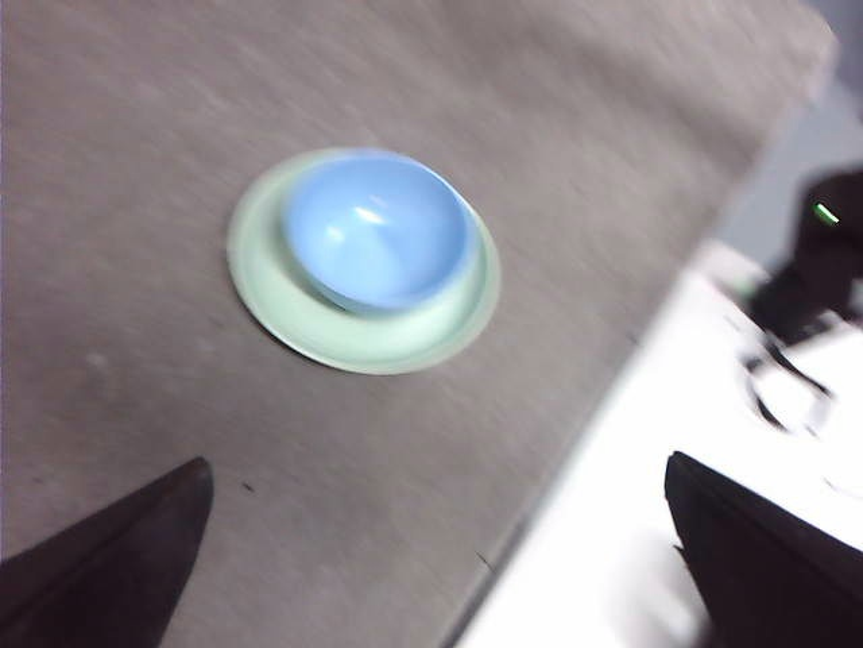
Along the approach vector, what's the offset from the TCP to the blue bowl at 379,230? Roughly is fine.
39cm in the pointing direction.
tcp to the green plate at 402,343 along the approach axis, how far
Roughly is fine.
About 32cm, forward only.
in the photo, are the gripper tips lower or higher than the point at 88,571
The gripper tips are higher in the photo.
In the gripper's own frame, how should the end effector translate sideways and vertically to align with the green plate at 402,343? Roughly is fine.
In gripper coordinates, pointing the fingers straight at the green plate at 402,343 calls for a shift of 3cm to the left and 10cm down.
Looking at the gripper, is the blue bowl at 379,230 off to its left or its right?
Should be left.
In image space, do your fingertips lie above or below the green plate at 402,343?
In the frame, the fingertips are below the green plate at 402,343.
